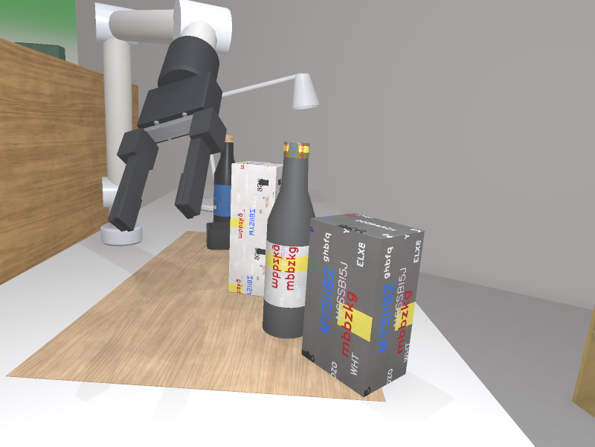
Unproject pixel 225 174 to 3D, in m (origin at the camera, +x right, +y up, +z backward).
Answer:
(-0.168, 0.114, -0.935)

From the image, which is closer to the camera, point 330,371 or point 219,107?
point 330,371

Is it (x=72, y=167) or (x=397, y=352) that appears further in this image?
(x=72, y=167)

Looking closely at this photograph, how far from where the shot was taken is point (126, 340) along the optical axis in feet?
1.488

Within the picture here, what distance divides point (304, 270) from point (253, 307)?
0.435 ft

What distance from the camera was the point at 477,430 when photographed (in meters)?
0.347

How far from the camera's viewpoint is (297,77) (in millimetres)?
1124

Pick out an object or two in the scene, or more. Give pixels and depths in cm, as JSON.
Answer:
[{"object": "bottle", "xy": [288, 247], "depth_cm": 45.6}, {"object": "box", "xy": [361, 298], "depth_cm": 37.0}]

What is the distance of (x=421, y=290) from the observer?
2709 millimetres

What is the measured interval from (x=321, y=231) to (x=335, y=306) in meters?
0.076

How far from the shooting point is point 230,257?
597 millimetres

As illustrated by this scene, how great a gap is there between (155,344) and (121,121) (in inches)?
18.60

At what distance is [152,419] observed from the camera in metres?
0.335

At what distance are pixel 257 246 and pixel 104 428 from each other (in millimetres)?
309

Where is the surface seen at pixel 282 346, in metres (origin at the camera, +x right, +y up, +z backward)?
(-0.018, -0.142, -0.463)

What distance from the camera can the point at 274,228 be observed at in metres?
0.459

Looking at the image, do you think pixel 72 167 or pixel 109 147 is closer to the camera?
pixel 109 147

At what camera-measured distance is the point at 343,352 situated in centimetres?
39.5
